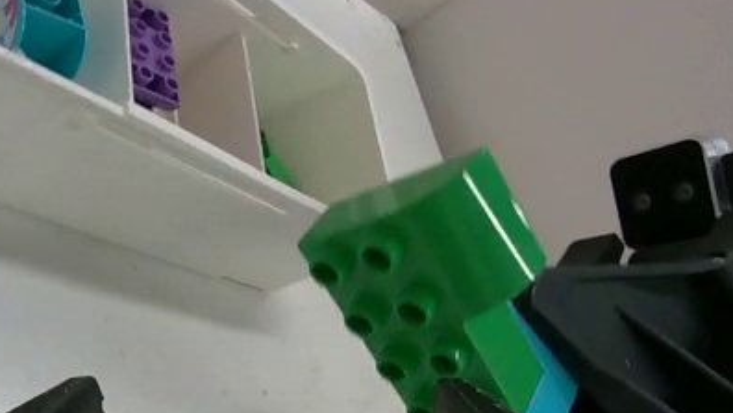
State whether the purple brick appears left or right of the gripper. left
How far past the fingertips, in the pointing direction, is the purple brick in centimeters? 25.8
